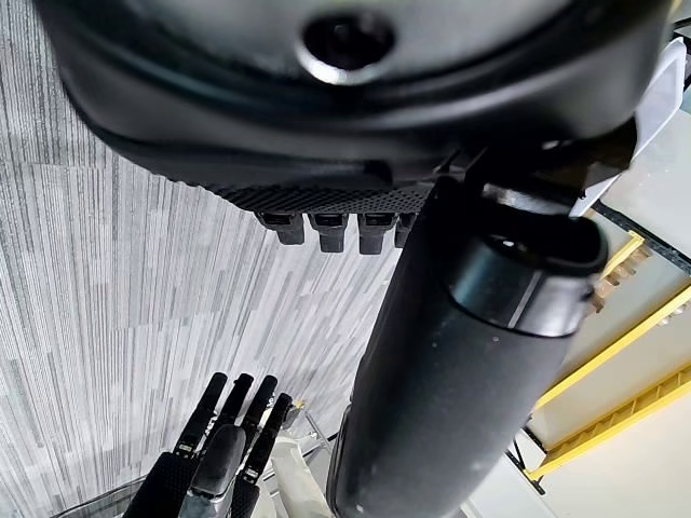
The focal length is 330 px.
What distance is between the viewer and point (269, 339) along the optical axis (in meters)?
1.280

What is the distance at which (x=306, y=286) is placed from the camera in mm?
1186

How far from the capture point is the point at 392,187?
61 mm

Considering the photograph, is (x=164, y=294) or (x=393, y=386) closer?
(x=393, y=386)

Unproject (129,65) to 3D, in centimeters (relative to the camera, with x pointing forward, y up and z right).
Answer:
(4.1, 2.7, -3.0)

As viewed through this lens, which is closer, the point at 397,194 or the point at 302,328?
the point at 397,194

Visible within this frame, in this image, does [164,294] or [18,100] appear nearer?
[18,100]

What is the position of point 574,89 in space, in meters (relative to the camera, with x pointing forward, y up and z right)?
(0.042, 0.024, 0.027)

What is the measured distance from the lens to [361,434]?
0.228 feet

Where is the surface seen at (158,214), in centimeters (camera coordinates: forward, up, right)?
(67.5, 12.3, -42.0)

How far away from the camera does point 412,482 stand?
0.068 m

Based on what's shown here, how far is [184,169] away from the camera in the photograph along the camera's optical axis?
0.058m

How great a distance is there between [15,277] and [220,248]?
377 mm

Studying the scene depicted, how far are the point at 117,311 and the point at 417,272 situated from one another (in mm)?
952

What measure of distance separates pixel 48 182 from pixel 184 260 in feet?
0.991

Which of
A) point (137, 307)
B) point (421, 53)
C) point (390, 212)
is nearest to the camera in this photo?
point (421, 53)

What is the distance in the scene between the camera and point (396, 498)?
71 mm

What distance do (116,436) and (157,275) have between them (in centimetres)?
73.0

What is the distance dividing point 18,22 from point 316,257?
2.668 ft

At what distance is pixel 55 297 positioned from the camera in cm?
67.6

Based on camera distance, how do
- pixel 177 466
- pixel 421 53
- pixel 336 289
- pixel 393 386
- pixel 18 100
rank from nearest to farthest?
pixel 421 53 < pixel 393 386 < pixel 177 466 < pixel 18 100 < pixel 336 289

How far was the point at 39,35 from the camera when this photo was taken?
409 mm

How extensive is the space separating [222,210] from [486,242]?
807 mm
